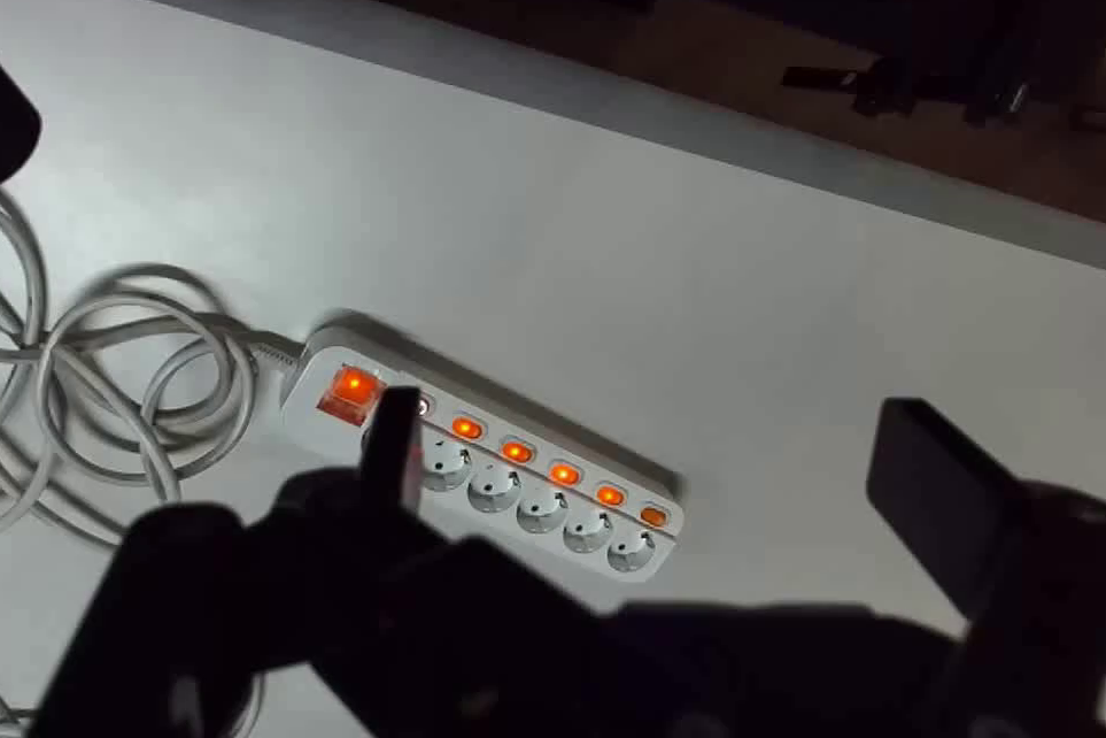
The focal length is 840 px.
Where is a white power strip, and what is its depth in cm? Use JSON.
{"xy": [553, 498], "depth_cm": 61.5}
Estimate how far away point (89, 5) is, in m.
0.46
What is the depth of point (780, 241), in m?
0.61
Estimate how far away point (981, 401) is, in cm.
70.9
